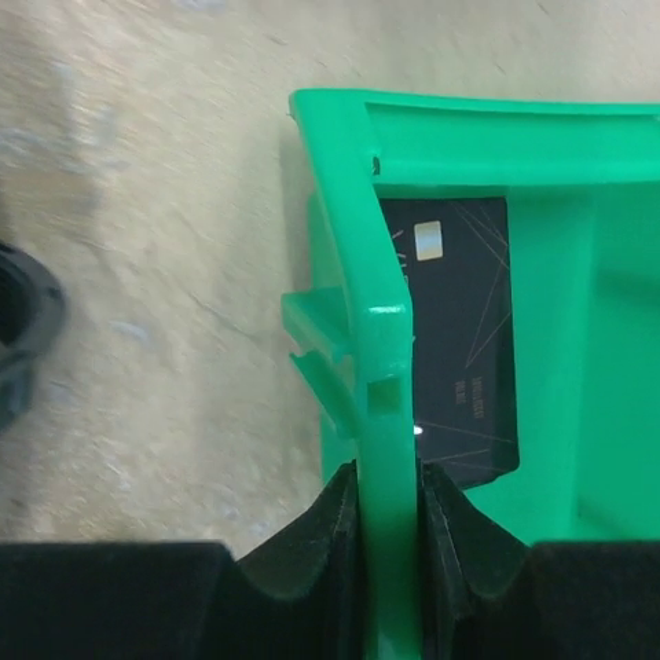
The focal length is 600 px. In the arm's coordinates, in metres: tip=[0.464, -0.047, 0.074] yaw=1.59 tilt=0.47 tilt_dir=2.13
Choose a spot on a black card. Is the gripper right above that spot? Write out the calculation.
Black card: at (448, 233)
Going straight down, the gripper lands at: (315, 363)
Offset right in the image ≈ 0.032 m
Offset up in the image ≈ 0.048 m
Image right, in the arm's axes = (cos(yaw), sin(yaw)) = (cos(1.59), sin(1.59)) = (-0.019, 1.000)
Image up, in the arm's axes = (-sin(yaw), cos(yaw)) = (-1.000, -0.019)
Move = offset right × image right + offset up × image up = 0.032 × (-0.019, 1.000) + 0.048 × (-1.000, -0.019) = (-0.049, 0.031) m
New position = tip + move = (0.464, -0.047) + (-0.049, 0.031) = (0.415, -0.016) m
Distance to move = √((-0.049)² + 0.031²) = 0.058 m
Lined up (within 0.02 m)? 0.058 ≥ 0.02, so no
